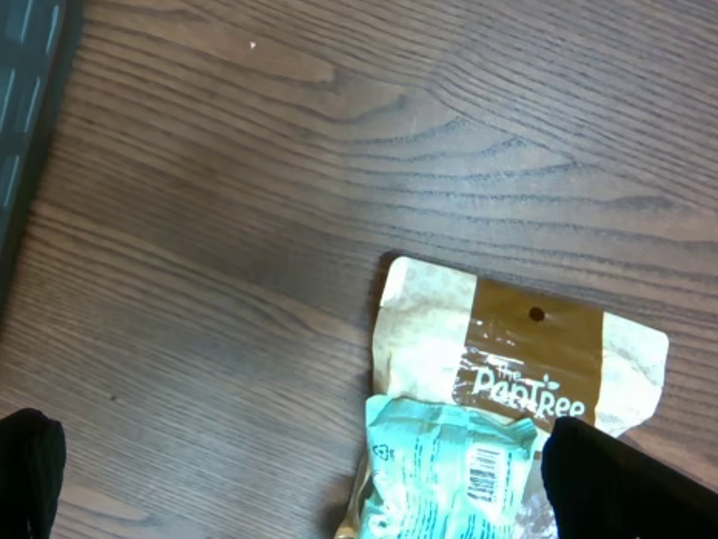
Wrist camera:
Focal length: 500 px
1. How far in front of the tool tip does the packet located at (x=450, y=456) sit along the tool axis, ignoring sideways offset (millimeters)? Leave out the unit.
101
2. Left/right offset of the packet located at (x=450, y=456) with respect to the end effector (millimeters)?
right 73
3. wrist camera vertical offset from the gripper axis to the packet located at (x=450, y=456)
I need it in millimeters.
down 113
